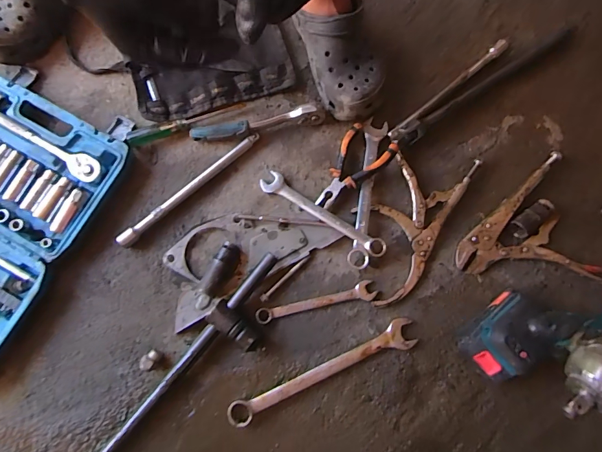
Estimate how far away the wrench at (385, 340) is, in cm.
50.1
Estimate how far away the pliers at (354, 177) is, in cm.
53.7
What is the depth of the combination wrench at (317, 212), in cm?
53.7
